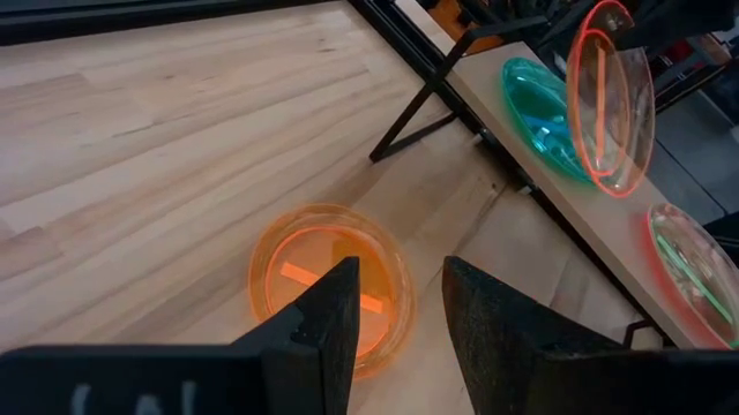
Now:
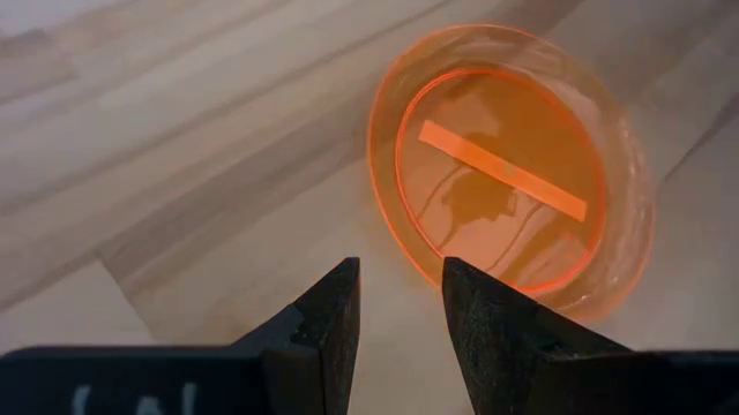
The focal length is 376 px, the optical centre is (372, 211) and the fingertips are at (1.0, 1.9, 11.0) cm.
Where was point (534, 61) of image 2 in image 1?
[346, 222]
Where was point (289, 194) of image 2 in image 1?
[199, 316]
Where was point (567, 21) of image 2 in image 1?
[366, 196]
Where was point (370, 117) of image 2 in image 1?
[250, 263]
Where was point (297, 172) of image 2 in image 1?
[204, 302]
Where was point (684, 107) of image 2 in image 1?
[438, 239]
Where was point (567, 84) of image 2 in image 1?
[367, 234]
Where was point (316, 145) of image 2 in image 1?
[216, 284]
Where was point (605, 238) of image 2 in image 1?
[392, 322]
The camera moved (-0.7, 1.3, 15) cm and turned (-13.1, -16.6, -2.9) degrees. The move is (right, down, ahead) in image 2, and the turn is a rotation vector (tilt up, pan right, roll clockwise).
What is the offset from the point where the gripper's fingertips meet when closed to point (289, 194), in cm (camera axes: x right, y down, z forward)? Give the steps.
In image 1: (199, 316)
Lens distortion: small
With the camera's turn undone = (199, 316) rotated by (13.1, 16.6, 2.9) degrees = (320, 217)
Shift in x = 320 - 289 = 31 px
Pixels from centre = 320 - 372 = -52 px
Depth = (focal length * move right - pixels from centre * move ahead) / shift = (376 * (-0.7) - (-52) * 15) / 31 = (-263.2 - (-780)) / 31 = 516.8 / 31 = 16.7 cm
Right of the camera = (x - centre x) * depth / focal length = (289 - 372) * 16.7 / 376 = -3.7 cm
Down from the camera = (y - centre y) * depth / focal length = (194 - 211) * 16.7 / 376 = -0.8 cm
Offset = (right, down, depth) - fingertips = (-3.7, -0.8, 16.7) - (1.0, 1.9, 11.0) = (-4.7, -2.7, 5.7) cm
Between the fingers? no
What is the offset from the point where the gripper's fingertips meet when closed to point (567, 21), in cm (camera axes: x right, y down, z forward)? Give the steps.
In image 1: (366, 196)
Lens distortion: small
With the camera's turn undone = (366, 196) rotated by (13.1, 16.6, 2.9) degrees = (483, 107)
Shift in y = 107 - 21 = 86 px
Pixels from centre = 107 - 211 = -104 px
Depth = (focal length * move down - pixels from centre * move ahead) / shift = (376 * 1.3 - (-104) * 15) / 86 = (488.8 - (-1560)) / 86 = 2048.8 / 86 = 23.8 cm
Right of the camera ~ 12.5 cm
Down from the camera ~ -12.2 cm
Offset = (right, down, depth) - fingertips = (12.5, -12.2, 23.8) - (1.0, 1.9, 11.0) = (11.5, -14.1, 12.8) cm
Between the fingers? no
